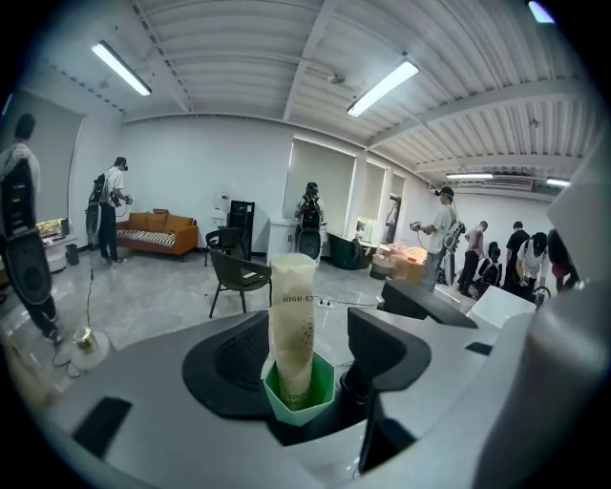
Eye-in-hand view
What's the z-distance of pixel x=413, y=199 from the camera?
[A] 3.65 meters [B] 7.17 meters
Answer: [A]
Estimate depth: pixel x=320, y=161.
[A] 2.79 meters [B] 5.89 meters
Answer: [A]
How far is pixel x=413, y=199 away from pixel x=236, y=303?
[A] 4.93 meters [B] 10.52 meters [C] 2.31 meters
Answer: [A]
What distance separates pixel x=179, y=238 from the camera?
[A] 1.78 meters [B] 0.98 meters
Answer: [A]
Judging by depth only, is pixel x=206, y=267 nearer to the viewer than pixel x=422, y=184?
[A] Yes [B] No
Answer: [A]
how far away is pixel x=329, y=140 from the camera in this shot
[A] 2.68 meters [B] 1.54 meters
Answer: [A]
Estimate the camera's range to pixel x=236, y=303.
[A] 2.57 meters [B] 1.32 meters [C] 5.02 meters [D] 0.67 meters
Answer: [B]
